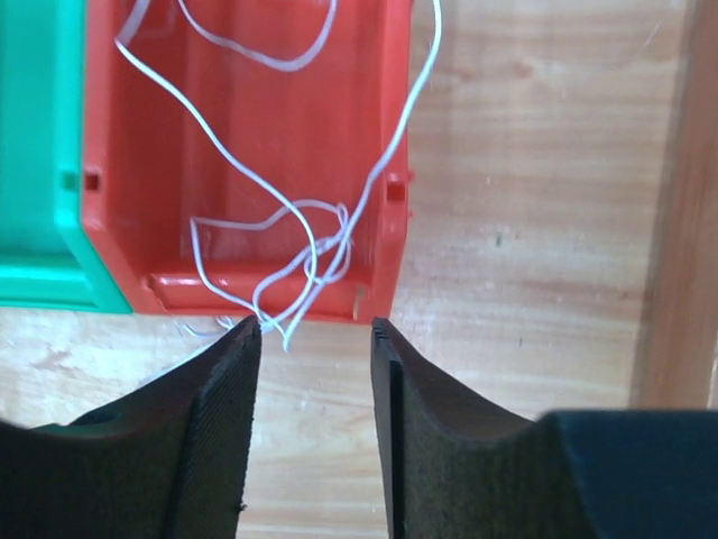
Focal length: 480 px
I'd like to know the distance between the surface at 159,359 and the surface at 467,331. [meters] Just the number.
0.165

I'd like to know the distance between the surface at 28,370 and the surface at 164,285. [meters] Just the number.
0.120

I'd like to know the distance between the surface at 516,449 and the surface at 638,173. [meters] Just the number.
0.256

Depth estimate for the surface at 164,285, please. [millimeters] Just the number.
208

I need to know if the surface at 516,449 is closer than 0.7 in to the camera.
no

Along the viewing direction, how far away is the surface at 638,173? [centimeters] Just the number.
25.2

